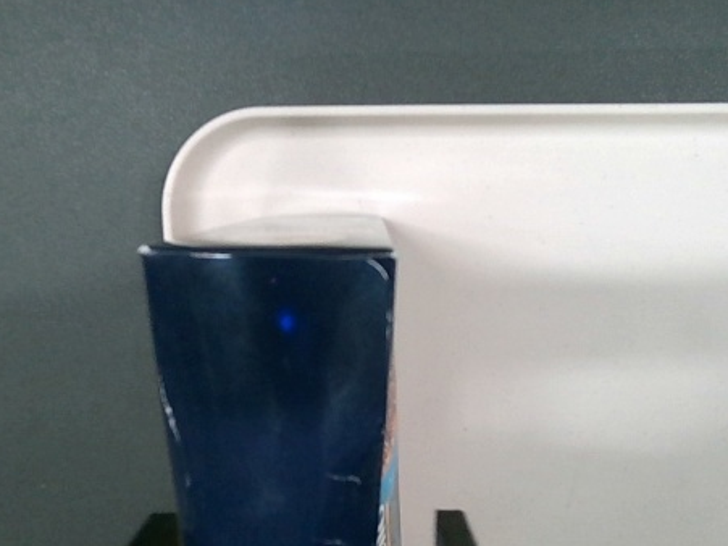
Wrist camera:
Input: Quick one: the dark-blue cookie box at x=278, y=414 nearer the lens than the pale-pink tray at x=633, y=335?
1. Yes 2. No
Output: 1
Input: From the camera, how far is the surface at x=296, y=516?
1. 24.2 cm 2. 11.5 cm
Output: 2
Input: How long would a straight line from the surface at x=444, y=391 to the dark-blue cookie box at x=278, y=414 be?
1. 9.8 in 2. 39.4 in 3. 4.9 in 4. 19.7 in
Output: 3
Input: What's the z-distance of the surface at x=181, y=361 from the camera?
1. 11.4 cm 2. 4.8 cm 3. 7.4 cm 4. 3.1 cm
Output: 1
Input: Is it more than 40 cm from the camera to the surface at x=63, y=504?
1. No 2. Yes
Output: 1
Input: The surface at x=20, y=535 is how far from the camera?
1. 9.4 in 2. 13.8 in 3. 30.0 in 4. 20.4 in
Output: 1
